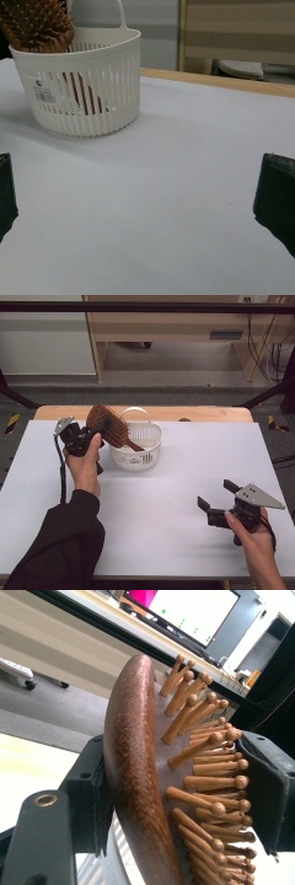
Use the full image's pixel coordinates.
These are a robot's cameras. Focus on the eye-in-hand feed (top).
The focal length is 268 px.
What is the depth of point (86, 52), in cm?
25.6
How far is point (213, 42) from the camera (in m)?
1.358
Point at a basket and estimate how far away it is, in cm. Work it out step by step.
Location: (76, 92)
Endpoints: (16, 69), (139, 69)
Apparent size = 139 − 16 = 123 px
Actual size ≈ 13.9 cm
Distance from the camera = focal length × actual size / apparent size = 268 × 13.9 / 123 = 30.3 cm
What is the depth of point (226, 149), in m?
0.274
